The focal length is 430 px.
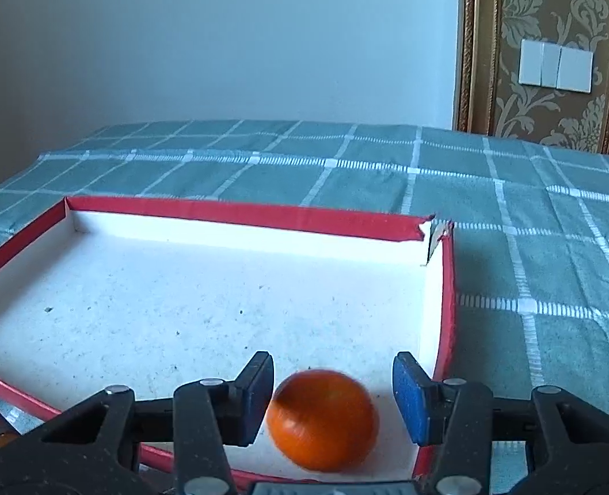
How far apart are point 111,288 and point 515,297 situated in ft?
0.89

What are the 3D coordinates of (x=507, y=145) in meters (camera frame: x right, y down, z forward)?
(0.267, -0.138, 0.516)

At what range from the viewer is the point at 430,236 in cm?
27.6

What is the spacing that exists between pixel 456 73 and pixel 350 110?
222mm

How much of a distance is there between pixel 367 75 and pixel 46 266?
0.67 m

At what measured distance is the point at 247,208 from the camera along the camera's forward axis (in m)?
0.31

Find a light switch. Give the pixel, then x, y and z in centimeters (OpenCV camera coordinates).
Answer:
(552,68), at (47.4, -35.3, 68.3)

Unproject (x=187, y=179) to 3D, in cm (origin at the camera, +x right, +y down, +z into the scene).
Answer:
(-12.6, -7.4, 45.2)

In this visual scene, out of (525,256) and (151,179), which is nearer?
(525,256)

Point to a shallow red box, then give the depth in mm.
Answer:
(246, 215), 308 mm

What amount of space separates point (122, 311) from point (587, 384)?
0.917ft

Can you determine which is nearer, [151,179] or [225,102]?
[151,179]

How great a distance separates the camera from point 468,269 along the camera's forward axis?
284mm

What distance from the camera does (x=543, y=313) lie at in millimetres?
238

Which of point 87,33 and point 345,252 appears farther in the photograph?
point 87,33

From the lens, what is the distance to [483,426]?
0.07m

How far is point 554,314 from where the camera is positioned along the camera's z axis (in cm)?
23.6

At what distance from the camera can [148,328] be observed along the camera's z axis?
0.24 meters

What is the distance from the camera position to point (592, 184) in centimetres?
40.8
